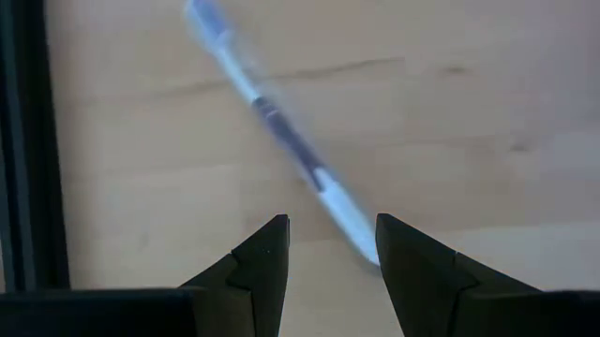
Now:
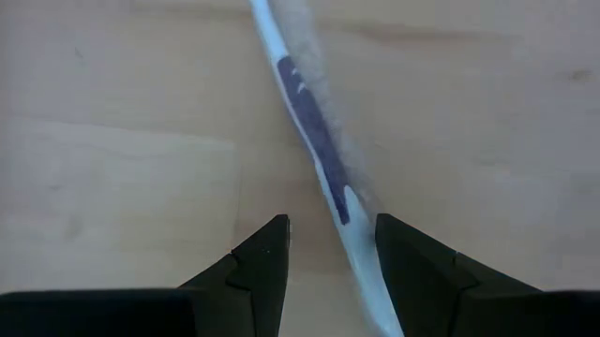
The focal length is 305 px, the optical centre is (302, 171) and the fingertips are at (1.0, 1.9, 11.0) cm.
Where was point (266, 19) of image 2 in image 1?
[240, 78]
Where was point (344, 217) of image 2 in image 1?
[321, 187]
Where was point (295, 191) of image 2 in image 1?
[288, 188]
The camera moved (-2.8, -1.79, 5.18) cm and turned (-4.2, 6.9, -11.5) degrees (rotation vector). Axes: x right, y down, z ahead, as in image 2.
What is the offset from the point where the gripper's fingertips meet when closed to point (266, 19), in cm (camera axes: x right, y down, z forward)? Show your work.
Match in image 1: (240, 78)
Lens distortion: small
Without the rotation = (240, 78) rotated by (4.2, -6.9, 11.5) degrees = (222, 35)
Parallax in x = 222 - 266 = -44 px
Pixels from centre = 222 - 302 = -80 px
Depth = (focal length × move right - pixels from centre × move ahead) / parallax = (305 × (-2.8) - (-80) × 5.18) / (-44) = (-854 - (-414.4)) / (-44) = -439.6 / (-44) = 10.0 cm
Right of the camera = (x - centre x) × depth / focal length = (266 - 302) × 10.0 / 305 = -1.2 cm
Down from the camera = (y - centre y) × depth / focal length = (19 - 171) × 10.0 / 305 = -5.0 cm
From the fingertips = (right, down, depth) - fingertips = (-1.2, -5.0, 10.0) - (1.0, 1.9, 11.0) = (-2.2, -6.9, -1.0) cm
Between the fingers? no
